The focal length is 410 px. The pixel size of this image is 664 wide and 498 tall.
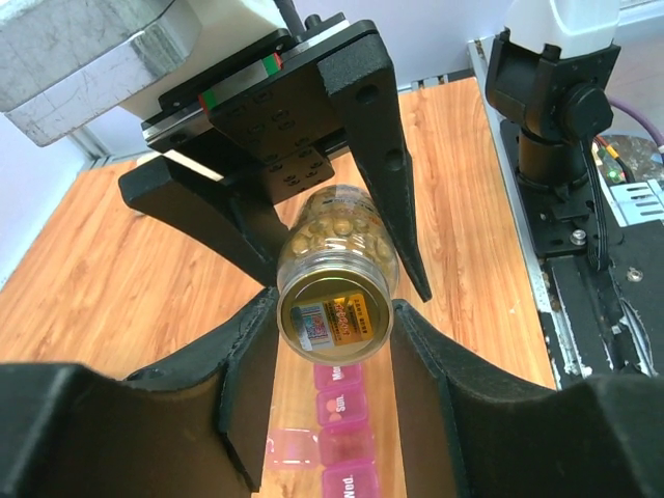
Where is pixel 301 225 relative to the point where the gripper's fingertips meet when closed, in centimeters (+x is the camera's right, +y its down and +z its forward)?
(-1.5, -3.0, 2.2)

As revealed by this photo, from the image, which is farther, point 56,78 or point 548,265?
point 548,265

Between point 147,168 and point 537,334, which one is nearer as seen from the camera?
point 147,168

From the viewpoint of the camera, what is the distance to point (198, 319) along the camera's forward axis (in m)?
0.441

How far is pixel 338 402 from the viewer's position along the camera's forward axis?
315mm

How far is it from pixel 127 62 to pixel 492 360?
31.6cm

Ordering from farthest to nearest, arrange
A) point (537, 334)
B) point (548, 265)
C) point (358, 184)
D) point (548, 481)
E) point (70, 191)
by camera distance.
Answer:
point (70, 191) → point (358, 184) → point (548, 265) → point (537, 334) → point (548, 481)

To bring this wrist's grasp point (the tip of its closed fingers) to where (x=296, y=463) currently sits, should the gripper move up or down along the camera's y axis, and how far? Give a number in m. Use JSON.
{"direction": "down", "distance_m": 0.135}

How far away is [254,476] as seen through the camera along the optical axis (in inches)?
4.04

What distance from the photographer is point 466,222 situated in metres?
0.410

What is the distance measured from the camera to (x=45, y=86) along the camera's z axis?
82mm

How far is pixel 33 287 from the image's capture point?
0.570 metres

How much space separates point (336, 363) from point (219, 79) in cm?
10.4

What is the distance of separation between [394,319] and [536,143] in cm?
29.9

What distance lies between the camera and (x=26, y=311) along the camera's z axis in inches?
21.37

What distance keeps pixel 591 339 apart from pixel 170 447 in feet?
1.095

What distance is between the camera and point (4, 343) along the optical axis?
1.689ft

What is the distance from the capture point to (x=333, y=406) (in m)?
0.315

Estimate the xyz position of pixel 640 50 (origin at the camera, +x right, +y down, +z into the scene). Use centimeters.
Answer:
(37.9, -25.4, 50.2)

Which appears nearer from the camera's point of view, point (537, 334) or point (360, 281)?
point (360, 281)

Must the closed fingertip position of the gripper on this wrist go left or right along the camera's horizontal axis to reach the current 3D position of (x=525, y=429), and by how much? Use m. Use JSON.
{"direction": "right", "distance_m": 0.023}

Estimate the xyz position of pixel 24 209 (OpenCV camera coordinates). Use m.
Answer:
(-0.528, -0.073, 0.672)

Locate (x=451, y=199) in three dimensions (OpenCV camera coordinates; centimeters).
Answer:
(12.2, -5.7, 43.5)

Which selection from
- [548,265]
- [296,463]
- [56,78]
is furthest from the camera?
[548,265]

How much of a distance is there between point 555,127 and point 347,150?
0.665 feet

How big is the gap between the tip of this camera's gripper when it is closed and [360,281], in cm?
2.1

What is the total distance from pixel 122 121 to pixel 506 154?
69.6 cm
